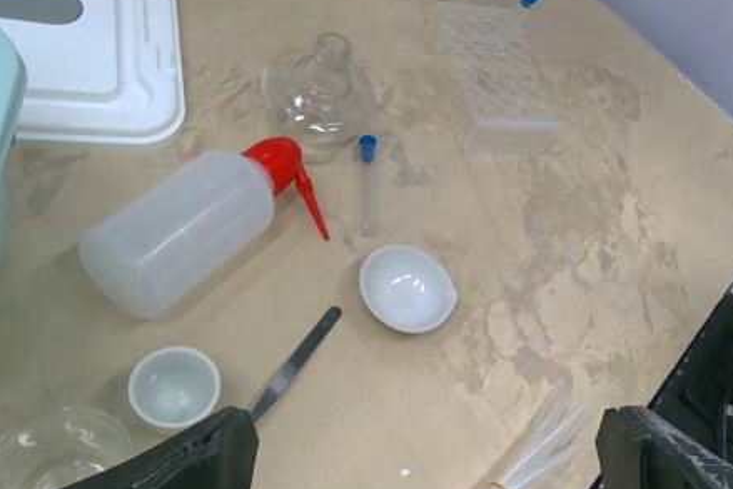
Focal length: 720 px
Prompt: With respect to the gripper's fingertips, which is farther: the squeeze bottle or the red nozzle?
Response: The red nozzle

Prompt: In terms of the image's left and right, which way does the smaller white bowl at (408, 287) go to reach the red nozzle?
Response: Left

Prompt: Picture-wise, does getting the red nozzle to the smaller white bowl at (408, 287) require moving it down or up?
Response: Down

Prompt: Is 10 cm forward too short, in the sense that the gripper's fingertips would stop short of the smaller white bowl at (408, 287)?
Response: Yep

